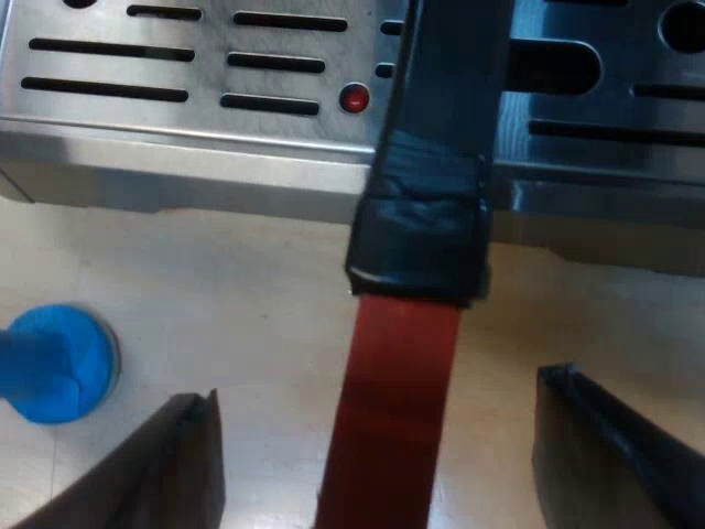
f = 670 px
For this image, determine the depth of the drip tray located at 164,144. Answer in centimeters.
24.6
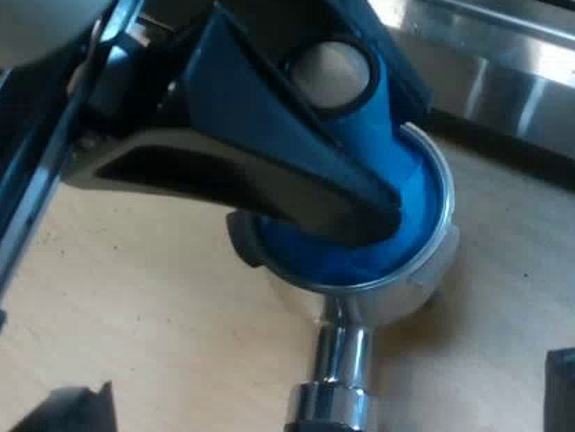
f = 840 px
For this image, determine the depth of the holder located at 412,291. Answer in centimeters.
23.2
